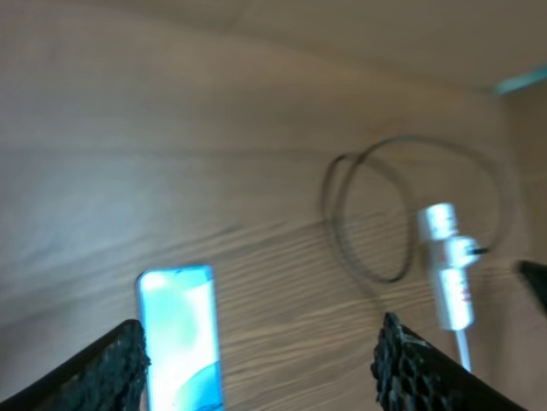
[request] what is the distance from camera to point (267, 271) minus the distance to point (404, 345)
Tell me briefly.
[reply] 0.369 metres more distance.
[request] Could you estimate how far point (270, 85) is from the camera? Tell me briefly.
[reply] Looks like 0.505 metres.
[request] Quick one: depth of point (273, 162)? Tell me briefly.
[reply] Maybe 0.487 metres.
